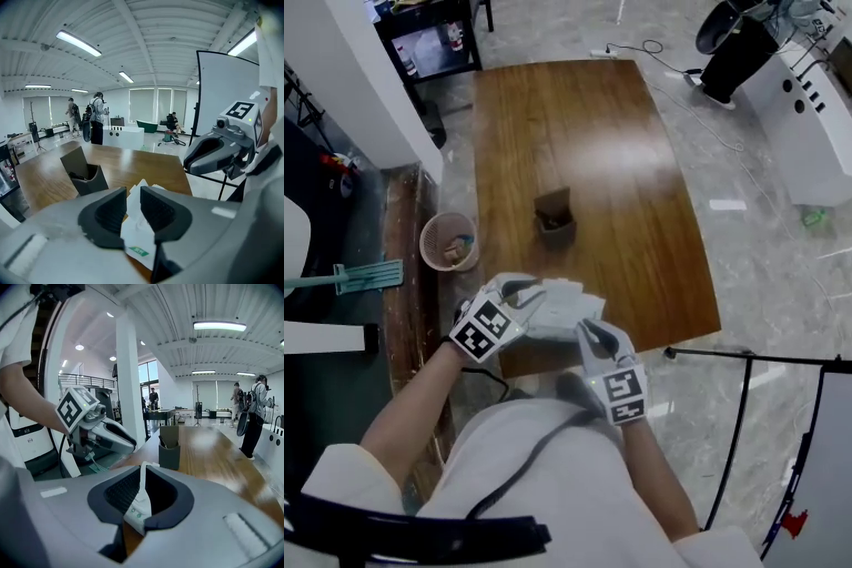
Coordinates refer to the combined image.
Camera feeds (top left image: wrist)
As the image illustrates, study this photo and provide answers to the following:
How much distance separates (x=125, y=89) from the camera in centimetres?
448.3

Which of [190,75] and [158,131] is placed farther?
[158,131]

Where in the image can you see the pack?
[137, 239]

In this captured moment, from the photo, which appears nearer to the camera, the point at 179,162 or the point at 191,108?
the point at 179,162

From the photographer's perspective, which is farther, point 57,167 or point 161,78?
point 161,78

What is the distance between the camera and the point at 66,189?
0.205 m

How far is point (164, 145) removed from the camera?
3.037 m

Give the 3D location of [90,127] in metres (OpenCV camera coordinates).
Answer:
(-1.071, -0.320, 1.550)

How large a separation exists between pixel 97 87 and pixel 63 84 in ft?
6.660

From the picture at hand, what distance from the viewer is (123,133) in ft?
7.192

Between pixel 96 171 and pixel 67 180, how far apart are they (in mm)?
177

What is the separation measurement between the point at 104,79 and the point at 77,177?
4865 mm

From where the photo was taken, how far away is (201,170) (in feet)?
0.390

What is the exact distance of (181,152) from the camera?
8.429ft

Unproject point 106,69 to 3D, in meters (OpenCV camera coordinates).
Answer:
(-1.284, -2.918, 2.522)

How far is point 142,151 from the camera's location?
0.591 metres

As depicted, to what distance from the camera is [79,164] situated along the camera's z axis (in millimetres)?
188

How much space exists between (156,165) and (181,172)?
0.443ft
